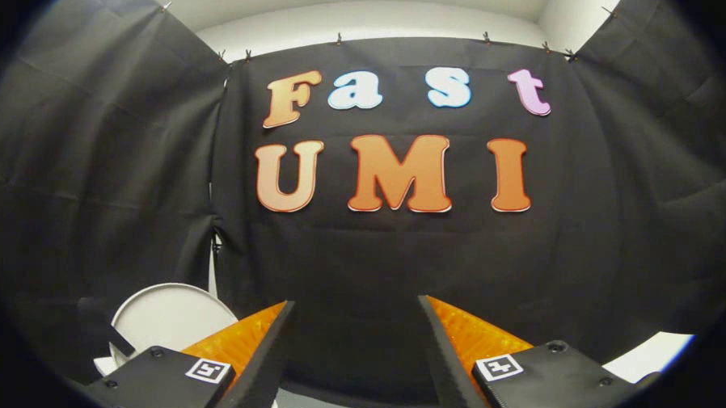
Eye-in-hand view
Need depth of point (x=205, y=100) from the camera. No need to be exact.
117 cm
I need to know: is point (x=523, y=335) nearer the camera than point (x=427, y=5) is?
yes
Please report the distance between the lens and point (x=299, y=26). No need to be exact.
135 cm
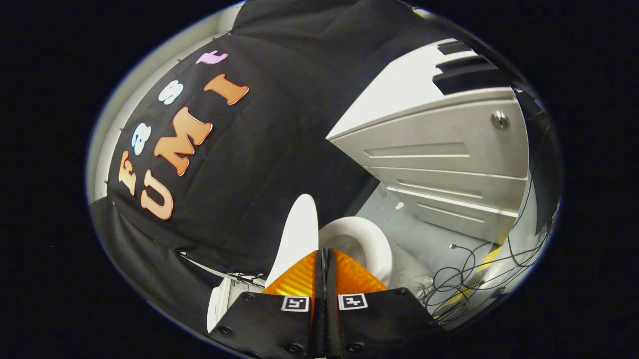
Need depth of point (x=295, y=123) from the camera. No need to be exact.
65 cm
Please report the distance between the lens and point (x=266, y=126). No need to be exact.
62 cm
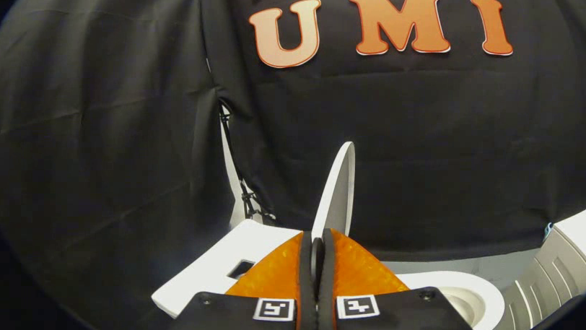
Need depth of the thin black stand at (x=243, y=188) from the camera. No need to be exact.
137 cm
Please report the distance between the lens and point (x=467, y=53). No need to be exact.
64 cm
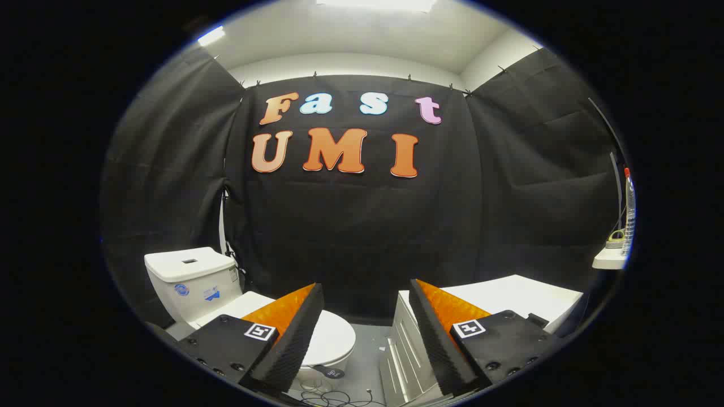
Need depth of point (x=311, y=197) from the camera. No need to be exact.
113 cm
Please report the distance between the lens and point (x=523, y=169). No need to be exact.
83 cm
